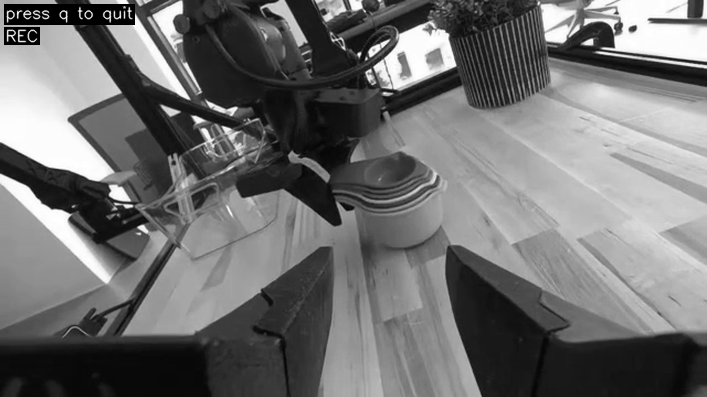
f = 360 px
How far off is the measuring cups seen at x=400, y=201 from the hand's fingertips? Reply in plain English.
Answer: Around 22 cm, I'd say.
